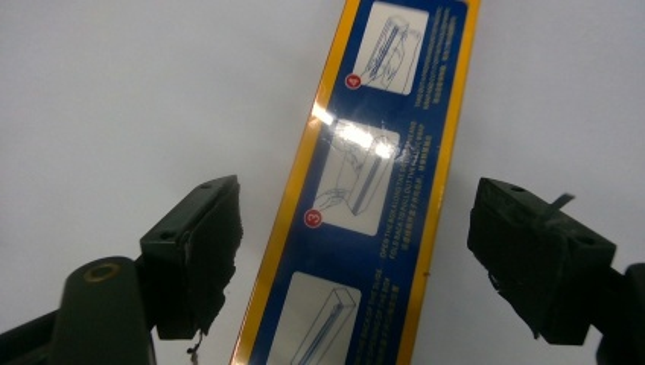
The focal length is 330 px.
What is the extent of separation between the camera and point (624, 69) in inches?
7.11

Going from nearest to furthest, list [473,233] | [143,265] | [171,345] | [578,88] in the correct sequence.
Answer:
[143,265]
[473,233]
[171,345]
[578,88]

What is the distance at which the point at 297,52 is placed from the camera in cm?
18.9

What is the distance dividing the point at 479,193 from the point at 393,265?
0.034 metres

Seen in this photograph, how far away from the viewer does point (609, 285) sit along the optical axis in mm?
64

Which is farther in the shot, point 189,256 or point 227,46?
point 227,46

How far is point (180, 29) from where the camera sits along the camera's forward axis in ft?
0.643

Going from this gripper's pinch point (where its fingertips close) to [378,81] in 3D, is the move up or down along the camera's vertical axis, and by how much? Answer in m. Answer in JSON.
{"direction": "up", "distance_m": 0.044}

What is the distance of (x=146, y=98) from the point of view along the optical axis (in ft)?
0.606

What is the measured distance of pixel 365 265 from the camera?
105 mm

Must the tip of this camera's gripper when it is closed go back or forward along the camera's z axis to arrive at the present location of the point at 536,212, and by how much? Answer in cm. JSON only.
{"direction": "back", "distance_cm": 4.0}

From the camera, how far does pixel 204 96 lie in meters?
0.184

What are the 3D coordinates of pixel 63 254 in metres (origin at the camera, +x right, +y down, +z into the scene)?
(-0.129, 0.036, 0.163)

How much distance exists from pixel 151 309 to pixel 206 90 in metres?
0.143

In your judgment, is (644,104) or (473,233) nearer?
(473,233)

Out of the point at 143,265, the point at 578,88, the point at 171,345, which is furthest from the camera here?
the point at 578,88

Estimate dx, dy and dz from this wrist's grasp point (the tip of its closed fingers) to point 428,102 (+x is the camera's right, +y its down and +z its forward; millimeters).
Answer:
(29, -35, 6)

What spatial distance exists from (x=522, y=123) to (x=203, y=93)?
174 mm

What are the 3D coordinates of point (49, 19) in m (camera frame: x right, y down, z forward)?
(-0.166, -0.100, 0.201)

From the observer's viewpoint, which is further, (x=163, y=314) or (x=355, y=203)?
(x=355, y=203)

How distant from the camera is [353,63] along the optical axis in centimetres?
12.4

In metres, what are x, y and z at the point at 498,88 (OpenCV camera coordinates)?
(0.096, -0.051, 0.180)

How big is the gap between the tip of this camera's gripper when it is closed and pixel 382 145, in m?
0.023

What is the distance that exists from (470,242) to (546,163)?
10.7 cm

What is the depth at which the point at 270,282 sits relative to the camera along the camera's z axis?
0.340 feet

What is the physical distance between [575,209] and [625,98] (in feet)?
0.233

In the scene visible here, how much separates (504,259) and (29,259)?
8.17 inches
